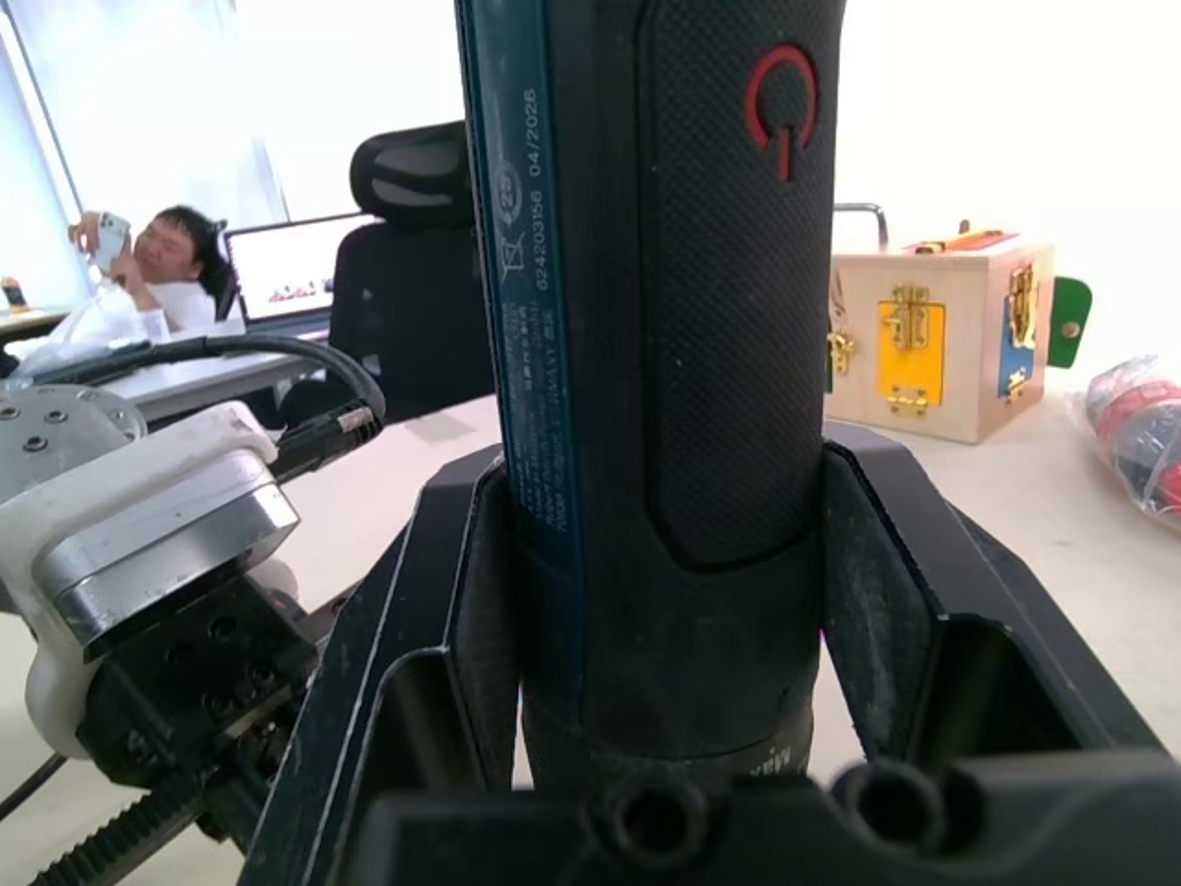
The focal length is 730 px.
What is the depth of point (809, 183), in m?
0.068
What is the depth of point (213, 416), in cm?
13.2
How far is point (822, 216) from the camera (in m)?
0.070
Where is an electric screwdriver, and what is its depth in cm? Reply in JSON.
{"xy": [654, 137], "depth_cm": 6.1}
